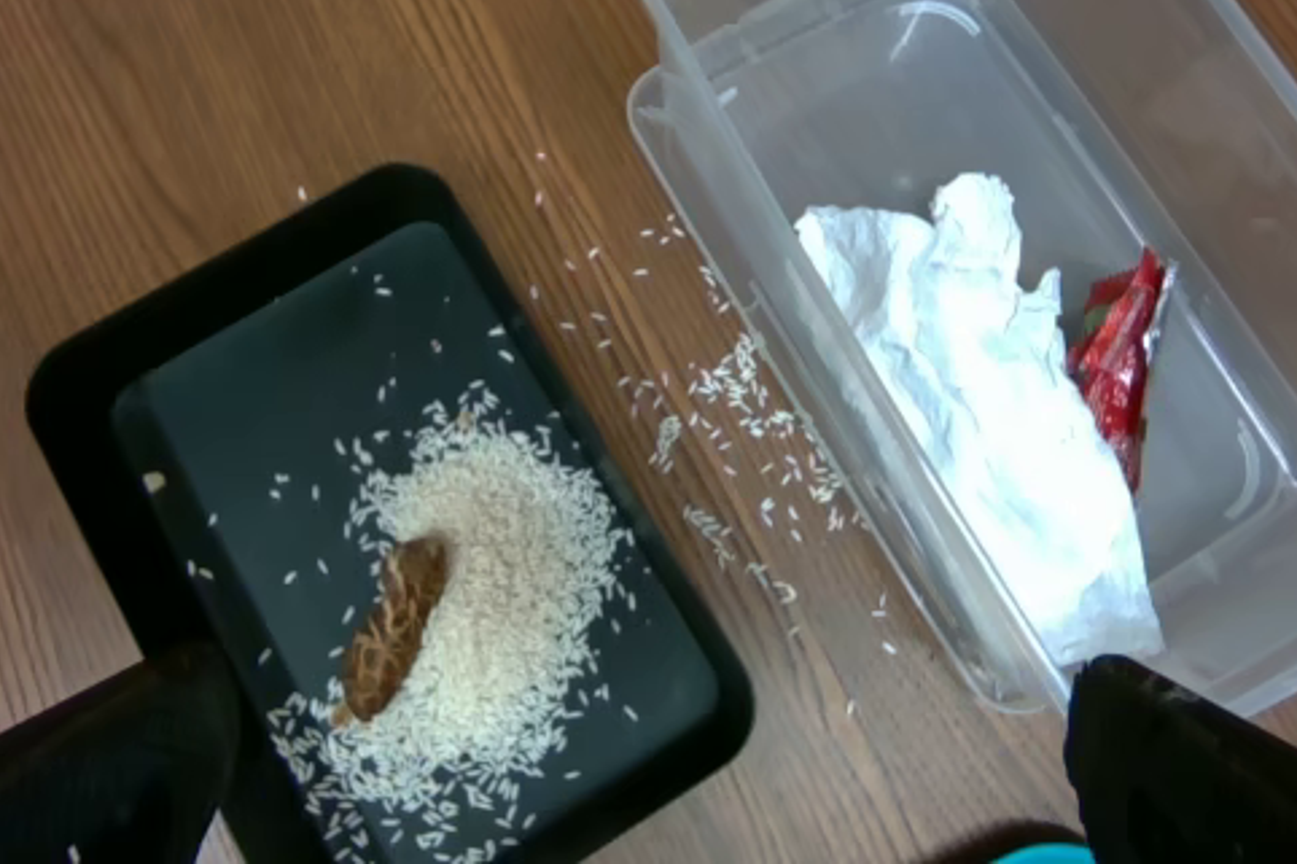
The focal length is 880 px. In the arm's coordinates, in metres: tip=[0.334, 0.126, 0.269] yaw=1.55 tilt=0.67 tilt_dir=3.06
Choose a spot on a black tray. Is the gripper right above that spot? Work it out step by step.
Black tray: at (208, 388)
Where the gripper would land: (621, 601)
Offset right in the picture ≈ -0.180 m
Offset up in the picture ≈ 0.088 m
Picture right, in the arm's axes = (cos(yaw), sin(yaw)) = (cos(1.55), sin(1.55)) = (0.021, 1.000)
Picture up, in the arm's axes = (-sin(yaw), cos(yaw)) = (-1.000, 0.021)
Move = offset right * picture right + offset up * picture up = -0.180 * (0.021, 1.000) + 0.088 * (-1.000, 0.021) = (-0.092, -0.178) m
New position = tip + move = (0.334, 0.126) + (-0.092, -0.178) = (0.242, -0.052) m
Length of the move = sqrt((-0.092)^2 + (-0.178)^2) = 0.200 m
Lined up (within 0.02 m)? 0.200 >= 0.02, so no
